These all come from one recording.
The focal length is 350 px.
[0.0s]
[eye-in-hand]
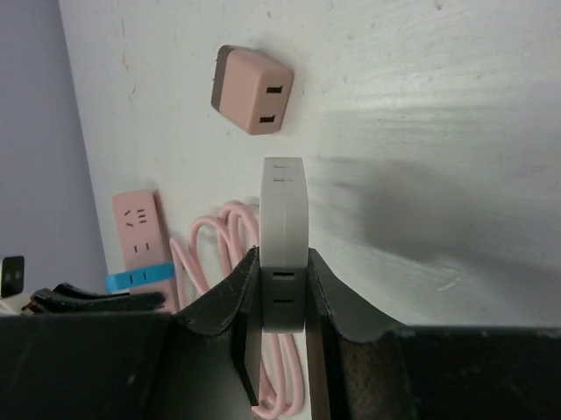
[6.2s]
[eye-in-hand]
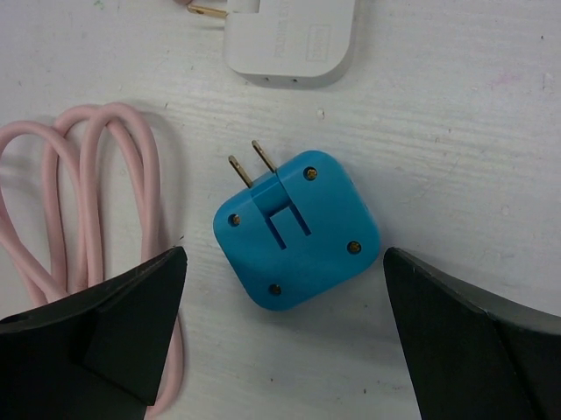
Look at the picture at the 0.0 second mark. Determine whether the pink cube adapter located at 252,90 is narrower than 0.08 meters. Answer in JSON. {"estimate": true}
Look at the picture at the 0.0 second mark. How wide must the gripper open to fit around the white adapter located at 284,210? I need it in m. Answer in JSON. {"estimate_m": 0.016}
